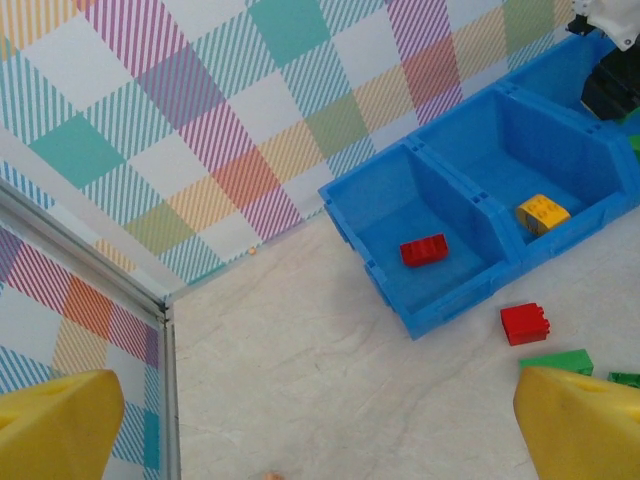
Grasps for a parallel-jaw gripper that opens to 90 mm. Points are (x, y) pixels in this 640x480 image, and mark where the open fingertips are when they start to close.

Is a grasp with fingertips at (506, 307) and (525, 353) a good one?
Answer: Yes

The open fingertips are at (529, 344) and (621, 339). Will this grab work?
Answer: No

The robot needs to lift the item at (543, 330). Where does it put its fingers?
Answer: [[488, 329], [563, 327]]

